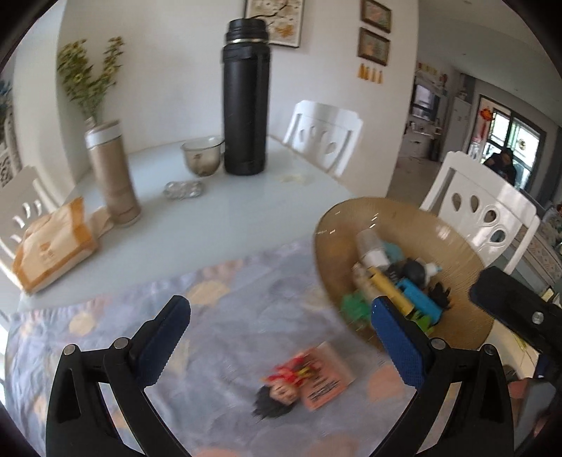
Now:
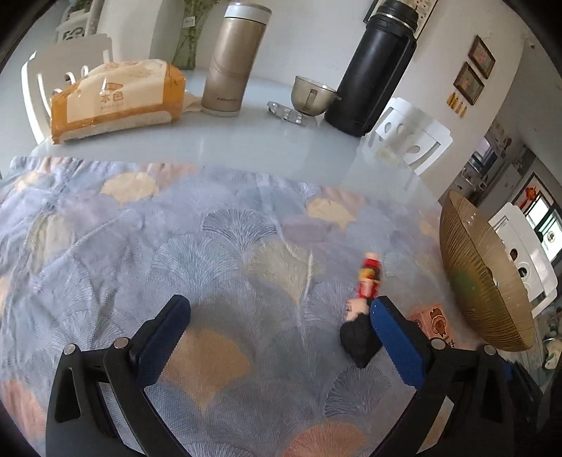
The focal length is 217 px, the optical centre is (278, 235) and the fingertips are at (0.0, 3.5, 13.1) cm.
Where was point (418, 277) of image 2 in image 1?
[302, 320]
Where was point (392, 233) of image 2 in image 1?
[272, 284]
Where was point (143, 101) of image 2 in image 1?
[67, 249]
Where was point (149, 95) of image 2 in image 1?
[69, 244]
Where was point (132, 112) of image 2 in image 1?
[66, 259]
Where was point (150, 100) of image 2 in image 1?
[72, 247]
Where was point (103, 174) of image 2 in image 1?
[66, 318]
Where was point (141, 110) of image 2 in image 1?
[71, 255]
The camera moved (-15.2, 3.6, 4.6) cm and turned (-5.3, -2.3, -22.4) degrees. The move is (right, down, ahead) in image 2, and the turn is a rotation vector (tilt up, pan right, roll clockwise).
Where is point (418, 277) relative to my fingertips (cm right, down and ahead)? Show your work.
Match in image 1: (302, 320)
Lens distortion: too large to triangulate
Estimated depth ≈ 19.9 cm
Right of the camera ≈ 15.4 cm
Down from the camera ≈ 4.7 cm
Offset = (right, down, depth) - fingertips = (15.4, 4.7, 19.9) - (0.0, 3.5, 13.1) = (15.4, 1.2, 6.8) cm
Is that point where the fingertips would close? no
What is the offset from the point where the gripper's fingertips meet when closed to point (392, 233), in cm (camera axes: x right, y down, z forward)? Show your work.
Match in image 1: (272, 284)
Lens distortion: too large to triangulate
Estimated depth ≈ 23.4 cm
Right of the camera ≈ 13.7 cm
Down from the camera ≈ -0.2 cm
Offset = (right, down, depth) - fingertips = (13.7, -0.2, 23.4) - (0.0, 3.5, 13.1) = (13.7, -3.7, 10.3) cm
Is that point where the fingertips would close? no
